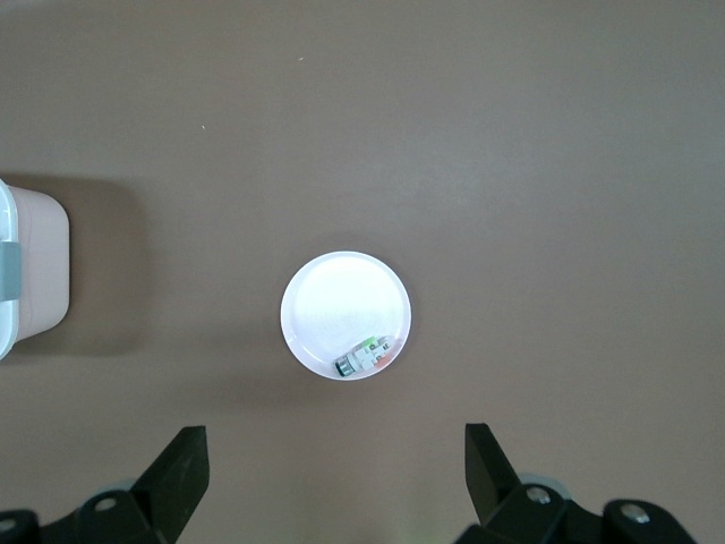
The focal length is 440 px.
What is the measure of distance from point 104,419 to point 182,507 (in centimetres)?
63.7

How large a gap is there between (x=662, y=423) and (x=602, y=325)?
17.6cm

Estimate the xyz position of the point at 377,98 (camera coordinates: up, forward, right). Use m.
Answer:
(0.247, 0.614, 0.018)

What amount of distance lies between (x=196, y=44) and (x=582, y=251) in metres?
0.621

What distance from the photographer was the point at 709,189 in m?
0.621

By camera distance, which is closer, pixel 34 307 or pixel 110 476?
pixel 34 307

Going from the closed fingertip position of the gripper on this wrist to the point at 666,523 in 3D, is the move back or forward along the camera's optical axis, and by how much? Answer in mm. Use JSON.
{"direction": "back", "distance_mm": 72}

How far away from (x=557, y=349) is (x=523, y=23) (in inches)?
18.33

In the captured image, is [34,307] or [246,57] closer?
[34,307]

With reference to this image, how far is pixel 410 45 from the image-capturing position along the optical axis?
1.995ft

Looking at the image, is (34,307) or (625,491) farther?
(625,491)

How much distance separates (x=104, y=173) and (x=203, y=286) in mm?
213

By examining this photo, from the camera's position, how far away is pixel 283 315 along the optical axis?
24.61 inches

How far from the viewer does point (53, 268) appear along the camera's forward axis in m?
0.585

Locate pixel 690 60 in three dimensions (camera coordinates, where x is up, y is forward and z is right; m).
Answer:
(0.298, 0.608, 0.455)

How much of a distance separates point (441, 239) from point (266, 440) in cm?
39.3

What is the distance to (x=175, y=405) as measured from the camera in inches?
25.53

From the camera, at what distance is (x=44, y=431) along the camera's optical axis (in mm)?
652

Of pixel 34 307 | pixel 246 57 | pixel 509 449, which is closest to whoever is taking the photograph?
pixel 34 307

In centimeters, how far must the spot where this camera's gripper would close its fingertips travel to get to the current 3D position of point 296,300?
47.7

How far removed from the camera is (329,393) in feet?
2.120

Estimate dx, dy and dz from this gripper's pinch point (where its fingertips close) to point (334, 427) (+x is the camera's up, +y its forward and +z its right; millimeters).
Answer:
(-169, 486, -34)

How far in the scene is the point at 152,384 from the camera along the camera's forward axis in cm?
64.6

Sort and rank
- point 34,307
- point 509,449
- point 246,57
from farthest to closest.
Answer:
point 509,449, point 246,57, point 34,307

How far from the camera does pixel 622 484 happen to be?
655 millimetres

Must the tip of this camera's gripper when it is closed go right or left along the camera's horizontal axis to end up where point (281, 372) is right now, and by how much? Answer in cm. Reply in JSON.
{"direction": "left", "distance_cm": 11.2}

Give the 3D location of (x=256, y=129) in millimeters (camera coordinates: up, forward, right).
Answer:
(204, 618, -153)
